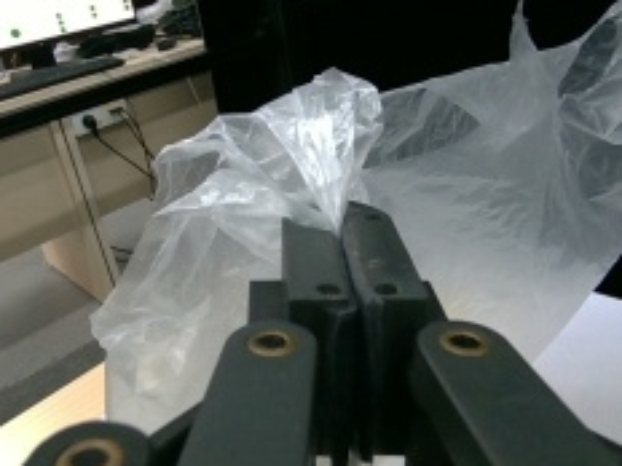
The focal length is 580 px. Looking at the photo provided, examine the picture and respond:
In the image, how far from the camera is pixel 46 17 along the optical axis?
1.677 m

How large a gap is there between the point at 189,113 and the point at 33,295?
890mm

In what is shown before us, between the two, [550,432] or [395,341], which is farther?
[395,341]

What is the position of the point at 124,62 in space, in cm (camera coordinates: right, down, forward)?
(-55.3, -50.4, 167.8)

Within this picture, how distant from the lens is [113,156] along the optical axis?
1.733 m

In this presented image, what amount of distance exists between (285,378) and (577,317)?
54.3cm

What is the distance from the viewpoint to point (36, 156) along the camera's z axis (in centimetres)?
158.4

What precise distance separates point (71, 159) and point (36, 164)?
97 mm

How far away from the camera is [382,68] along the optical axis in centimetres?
139.8

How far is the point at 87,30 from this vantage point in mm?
1746

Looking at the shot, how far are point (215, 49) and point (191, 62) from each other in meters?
0.093

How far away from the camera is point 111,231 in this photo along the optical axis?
7.560 feet

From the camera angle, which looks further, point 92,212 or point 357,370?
point 92,212

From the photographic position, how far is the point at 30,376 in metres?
1.664

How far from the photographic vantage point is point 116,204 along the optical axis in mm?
1795

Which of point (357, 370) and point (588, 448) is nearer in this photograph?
point (588, 448)

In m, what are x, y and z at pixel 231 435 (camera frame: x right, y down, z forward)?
(-0.008, 0.019, 0.057)
